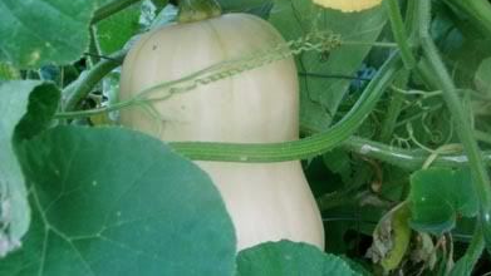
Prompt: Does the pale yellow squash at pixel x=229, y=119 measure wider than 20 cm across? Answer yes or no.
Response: No.

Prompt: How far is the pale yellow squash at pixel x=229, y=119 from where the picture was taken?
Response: 110.3 cm.

